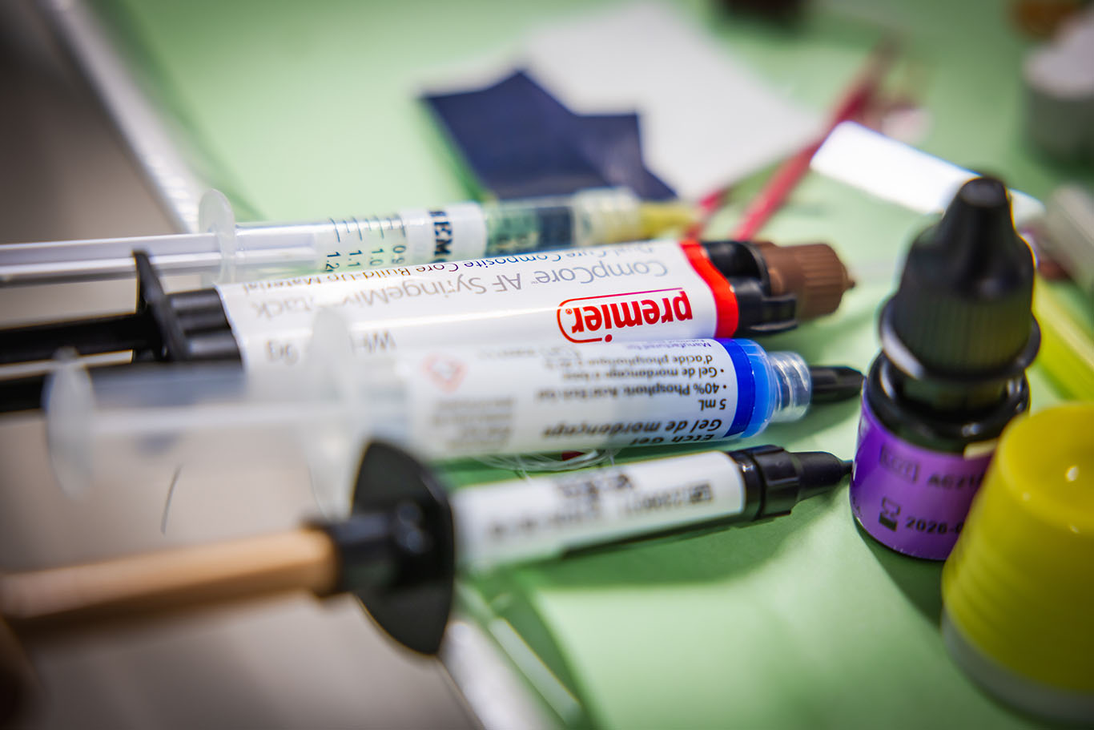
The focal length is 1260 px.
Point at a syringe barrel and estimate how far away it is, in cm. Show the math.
Position in the image: (597, 395)
Edges: (407, 401), (807, 385)
Size in pixels = sqrt((807 - 407)**2 + (401 - 385)**2) = 400 px
Actual size ~ 5.9 cm
Distance = focal length * actual size / size in pixels = 1260 * 5.9 / 400 = 18.6 cm
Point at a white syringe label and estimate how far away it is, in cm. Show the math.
Position in the image: (484, 302)
Edges: (231, 316), (730, 293)
Size in pixels = sqrt((730 - 231)**2 + (316 - 293)**2) = 500 px
Actual size ~ 7.9 cm
Distance = focal length * actual size / size in pixels = 1260 * 7.9 / 500 = 19.9 cm
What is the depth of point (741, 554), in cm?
19.3
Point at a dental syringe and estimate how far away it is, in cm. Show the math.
Position in the image: (428, 404)
Edges: (50, 421), (860, 382)
Size in pixels = sqrt((860 - 50)**2 + (421 - 382)**2) = 811 px
Actual size ~ 11.5 cm
Distance = focal length * actual size / size in pixels = 1260 * 11.5 / 811 = 17.9 cm
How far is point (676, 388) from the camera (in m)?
0.19
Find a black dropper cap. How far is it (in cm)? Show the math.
Position in the image: (964, 293)
Edges: (942, 377), (997, 179)
Size in pixels = sqrt((997 - 942)**2 + (377 - 179)**2) = 205 px
Actual size ~ 2.6 cm
Distance = focal length * actual size / size in pixels = 1260 * 2.6 / 205 = 16.0 cm
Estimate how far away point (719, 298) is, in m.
0.21
